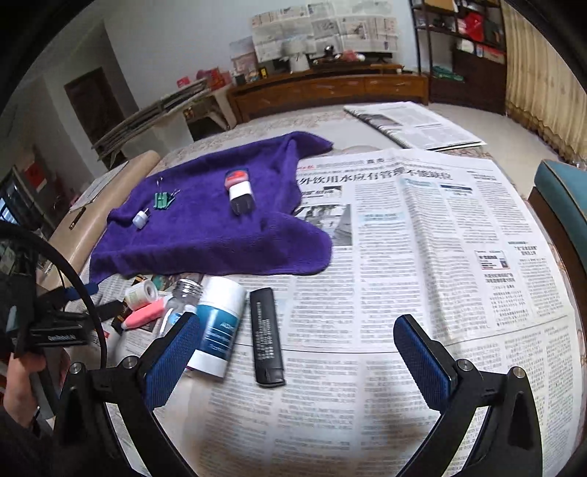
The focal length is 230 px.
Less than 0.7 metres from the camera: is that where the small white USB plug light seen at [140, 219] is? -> Yes
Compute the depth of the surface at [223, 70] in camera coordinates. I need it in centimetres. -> Approximately 173.3 centimetres
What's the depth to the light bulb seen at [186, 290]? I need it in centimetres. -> Approximately 17.9 centimetres
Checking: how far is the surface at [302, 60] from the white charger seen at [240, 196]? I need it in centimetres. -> Approximately 194.1 centimetres
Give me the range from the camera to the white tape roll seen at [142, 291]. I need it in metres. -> Approximately 0.193 metres
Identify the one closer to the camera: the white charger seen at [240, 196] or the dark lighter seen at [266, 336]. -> The dark lighter
